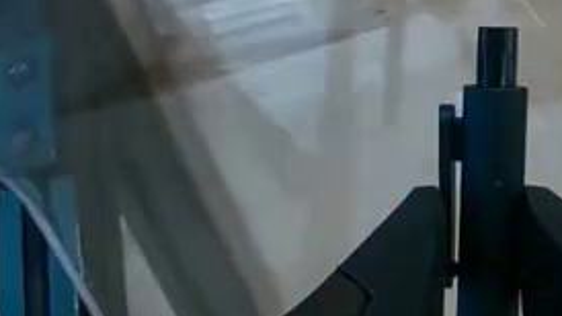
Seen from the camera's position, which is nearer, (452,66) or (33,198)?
(33,198)

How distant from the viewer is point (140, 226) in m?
0.261

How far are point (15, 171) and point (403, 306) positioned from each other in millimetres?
135

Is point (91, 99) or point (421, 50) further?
point (91, 99)

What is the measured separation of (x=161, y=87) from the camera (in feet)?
0.771

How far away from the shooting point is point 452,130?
100mm

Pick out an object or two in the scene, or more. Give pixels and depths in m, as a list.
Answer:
- dark pen (476, 175): 0.097 m

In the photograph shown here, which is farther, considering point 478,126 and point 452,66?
point 452,66

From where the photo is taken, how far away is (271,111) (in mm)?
235

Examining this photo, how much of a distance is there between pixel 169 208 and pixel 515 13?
14.1 cm

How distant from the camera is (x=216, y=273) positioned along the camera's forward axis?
0.268m

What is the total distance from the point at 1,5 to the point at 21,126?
0.123ft

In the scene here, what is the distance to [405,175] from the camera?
0.240m

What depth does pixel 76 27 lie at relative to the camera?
22.9 centimetres

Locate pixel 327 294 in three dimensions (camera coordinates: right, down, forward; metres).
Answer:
(0.005, 0.014, 0.072)

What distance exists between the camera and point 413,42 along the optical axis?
217mm

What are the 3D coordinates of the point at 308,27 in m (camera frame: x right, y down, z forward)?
(0.010, -0.043, 0.219)

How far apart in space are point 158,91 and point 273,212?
0.195ft
